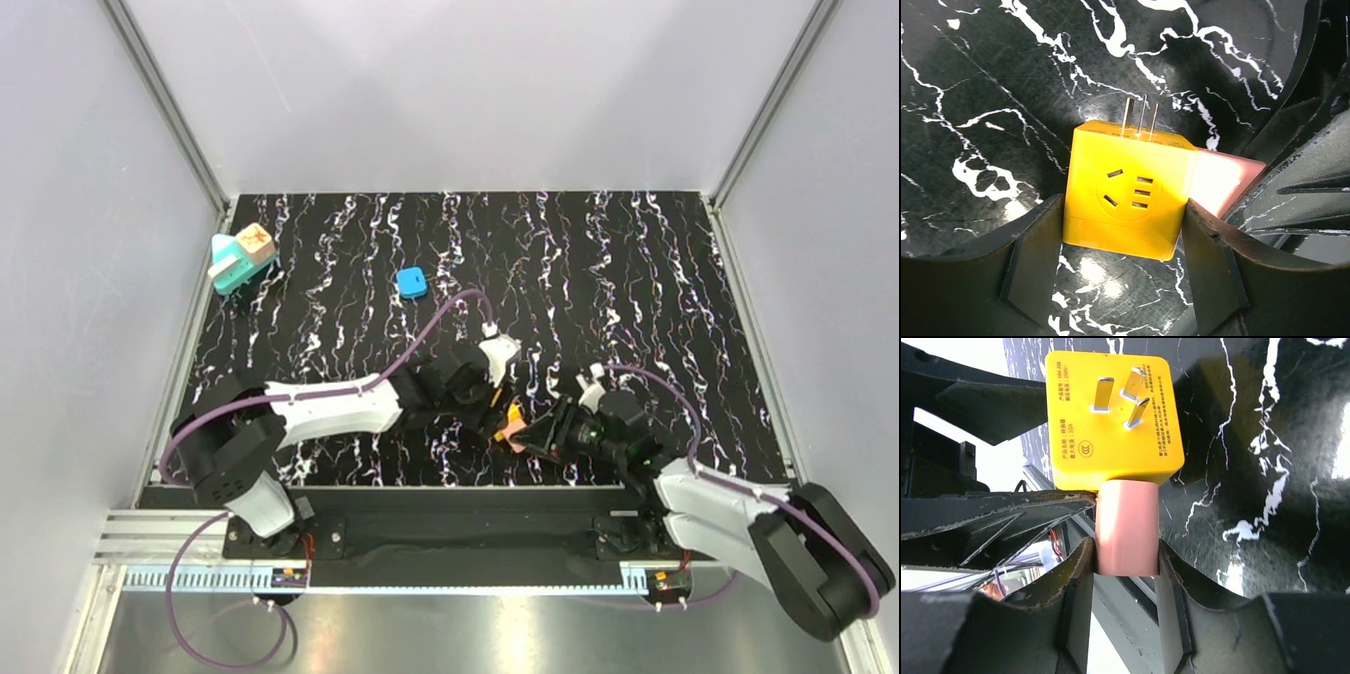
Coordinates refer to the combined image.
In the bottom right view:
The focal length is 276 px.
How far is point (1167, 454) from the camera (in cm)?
12.4
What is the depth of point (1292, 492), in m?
0.10
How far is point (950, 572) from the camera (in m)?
0.15
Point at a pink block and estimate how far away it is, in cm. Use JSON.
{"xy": [1125, 520], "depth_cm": 11.9}
